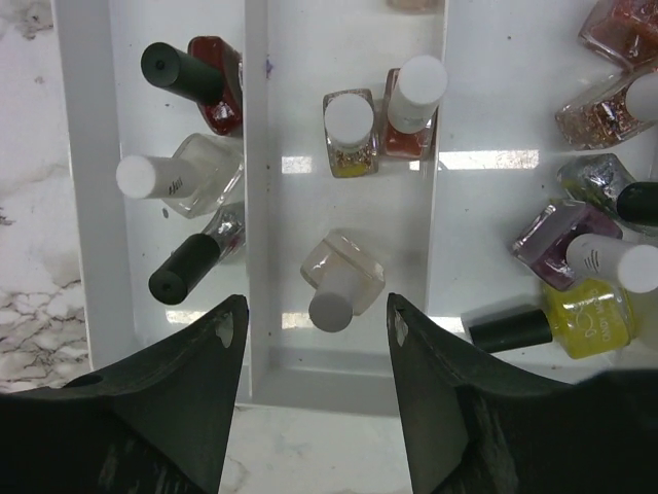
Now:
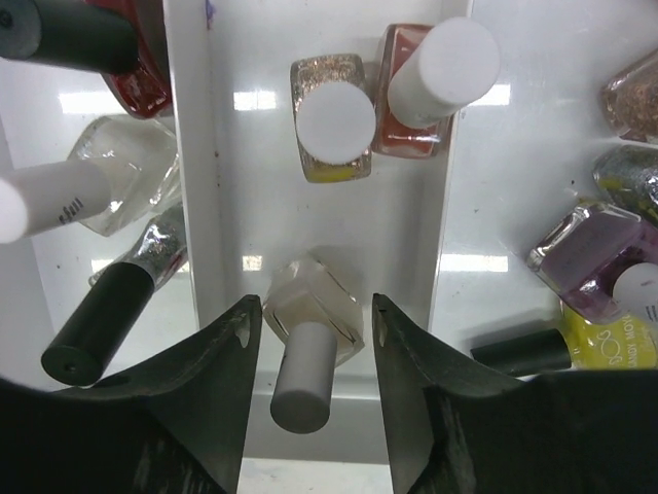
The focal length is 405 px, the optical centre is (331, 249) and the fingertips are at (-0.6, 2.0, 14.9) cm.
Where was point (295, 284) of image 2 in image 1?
[325, 248]
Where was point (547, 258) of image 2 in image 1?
[524, 245]
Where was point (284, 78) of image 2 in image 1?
[318, 109]
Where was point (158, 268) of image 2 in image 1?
[223, 243]
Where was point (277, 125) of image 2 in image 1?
[312, 144]
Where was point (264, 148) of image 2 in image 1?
[303, 162]
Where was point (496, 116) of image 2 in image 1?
[476, 137]
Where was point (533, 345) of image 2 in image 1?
[519, 321]
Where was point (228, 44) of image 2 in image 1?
[280, 89]
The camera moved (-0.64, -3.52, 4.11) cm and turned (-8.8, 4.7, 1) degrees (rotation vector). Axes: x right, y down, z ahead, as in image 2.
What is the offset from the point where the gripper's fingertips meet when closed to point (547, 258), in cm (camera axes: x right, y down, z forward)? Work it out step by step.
Match in image 1: (524, 245)
Lens distortion: small
With the camera's turn undone = (524, 245) rotated by (8.8, -4.7, -1) degrees = (486, 180)
Parallax in y = 180 - 258 = -78 px
Pixels from centre = 180 - 249 = -69 px
Depth = (focal length × move down - pixels from centre × move ahead) / parallax = (405 × (-3.52) - (-69) × 4.11) / (-78) = (-1425.6 - (-283.59)) / (-78) = -1142.01 / (-78) = 14.6 cm
Right of the camera = (x - centre x) × depth / focal length = (547 - 331) × 14.6 / 405 = 7.8 cm
Down from the camera = (y - centre y) × depth / focal length = (258 - 249) × 14.6 / 405 = 0.3 cm
Offset = (right, down, depth) - fingertips = (7.8, 0.3, 14.6) - (-0.6, 2.0, 14.9) = (8.4, -1.7, -0.3) cm
Between the fingers? no
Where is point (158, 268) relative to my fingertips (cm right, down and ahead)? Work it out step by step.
Match in image 1: (223, 243)
Lens distortion: small
With the camera's turn undone = (223, 243) rotated by (8.8, -4.7, -1) degrees = (184, 181)
Parallax in y = 181 - 268 = -87 px
Pixels from centre = 181 - 249 = -68 px
Depth = (focal length × move down - pixels from centre × move ahead) / parallax = (405 × (-3.52) - (-68) × 4.11) / (-87) = (-1425.6 - (-279.48)) / (-87) = -1146.12 / (-87) = 13.2 cm
Right of the camera = (x - centre x) × depth / focal length = (158 - 331) × 13.2 / 405 = -5.6 cm
Down from the camera = (y - centre y) × depth / focal length = (268 - 249) × 13.2 / 405 = 0.6 cm
Offset = (right, down, depth) - fingertips = (-5.6, 0.6, 13.2) - (-0.6, 2.0, 14.9) = (-5.0, -1.4, -1.7) cm
Between the fingers? no
